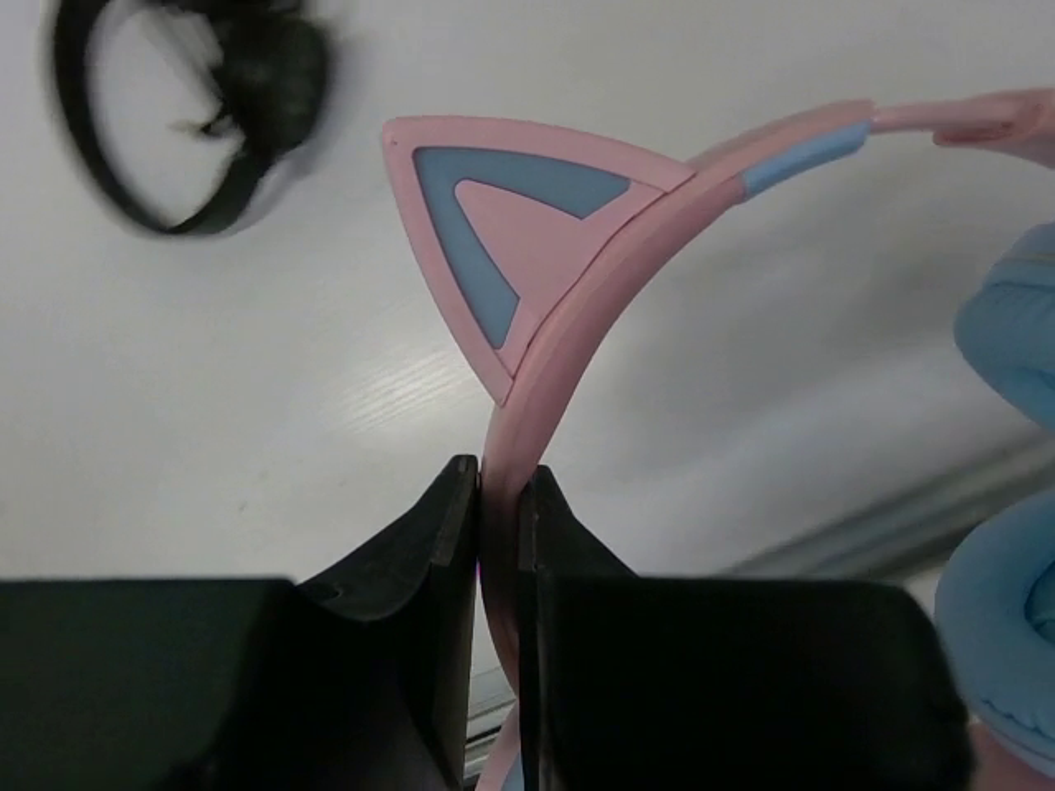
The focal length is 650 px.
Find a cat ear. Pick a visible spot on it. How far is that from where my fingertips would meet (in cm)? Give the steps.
Where the fingertips would meet: at (501, 474), depth: about 14.9 cm
Cat ear: at (511, 205), depth: about 11.9 cm
Ahead = object depth - fingertip depth = 11.9 - 14.9 = -3.0 cm
Right of the fingertips: about 0.3 cm
Down from the fingertips: about -5.3 cm
Straight-line distance = sqrt(ahead^2 + right^2 + down^2) = sqrt((-3.0)^2 + 0.3^2 + (-5.3)^2) = 6.1 cm
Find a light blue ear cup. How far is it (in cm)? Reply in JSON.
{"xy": [994, 605], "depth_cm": 16.7}
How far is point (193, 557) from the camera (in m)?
0.416
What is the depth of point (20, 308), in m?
0.414
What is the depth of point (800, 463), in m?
0.349
